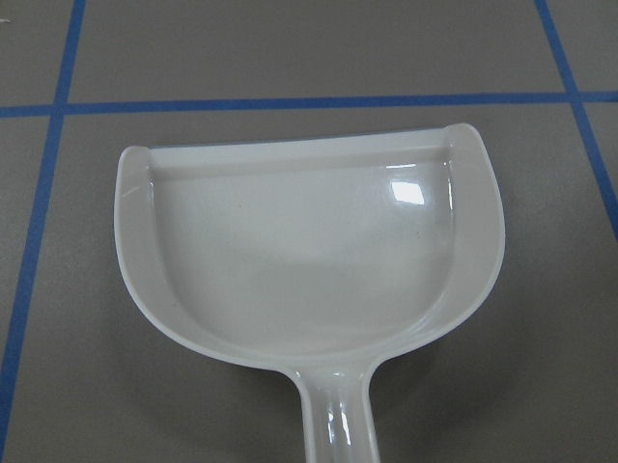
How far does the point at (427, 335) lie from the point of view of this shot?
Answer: Around 23.9 cm
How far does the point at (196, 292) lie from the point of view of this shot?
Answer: Around 27.5 cm
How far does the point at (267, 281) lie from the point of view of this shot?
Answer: Around 28.0 cm
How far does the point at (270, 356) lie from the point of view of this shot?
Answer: Around 25.3 cm
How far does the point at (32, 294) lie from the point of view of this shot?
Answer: Around 27.6 cm
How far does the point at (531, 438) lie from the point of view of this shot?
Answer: Around 25.3 cm
